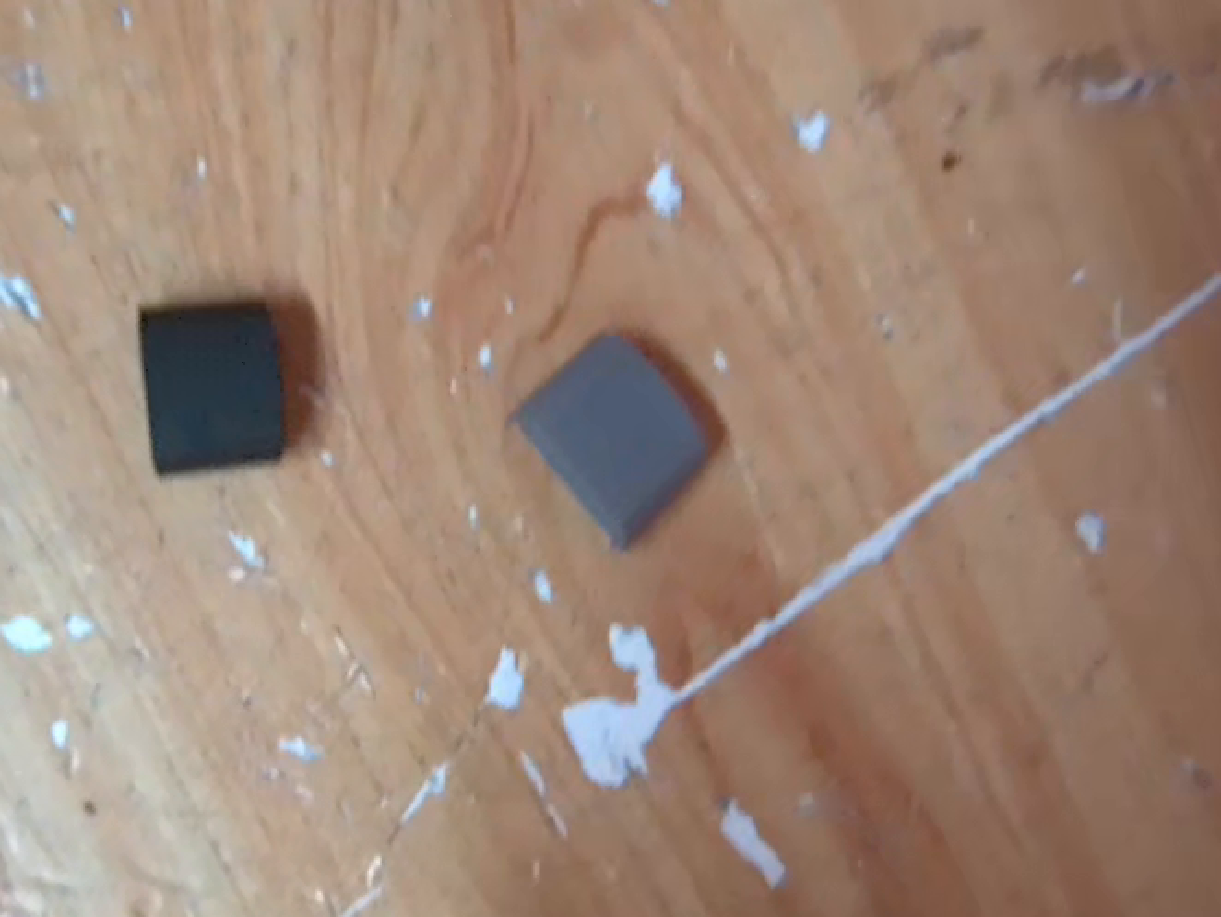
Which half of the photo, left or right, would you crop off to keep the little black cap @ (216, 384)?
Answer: Right
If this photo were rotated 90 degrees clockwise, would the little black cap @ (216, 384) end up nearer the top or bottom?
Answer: Top
